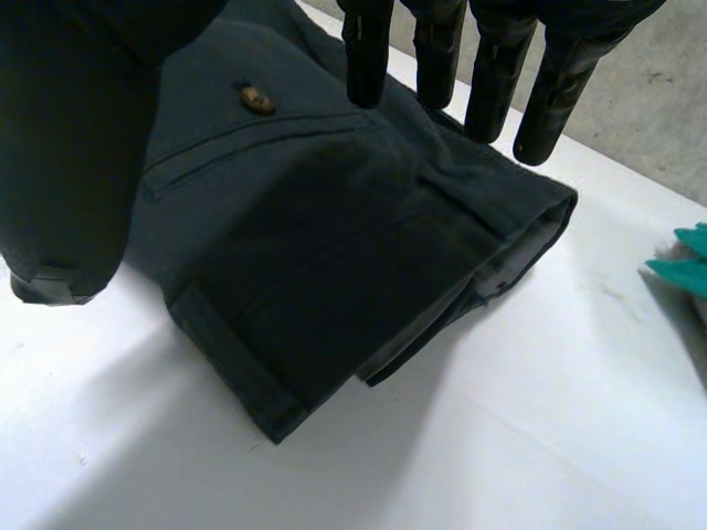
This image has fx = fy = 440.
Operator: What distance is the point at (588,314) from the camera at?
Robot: 262 millimetres
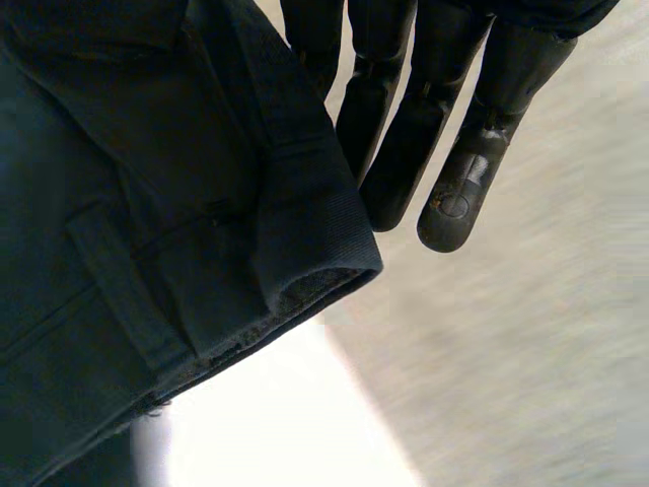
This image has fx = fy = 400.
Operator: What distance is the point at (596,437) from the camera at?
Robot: 532 millimetres
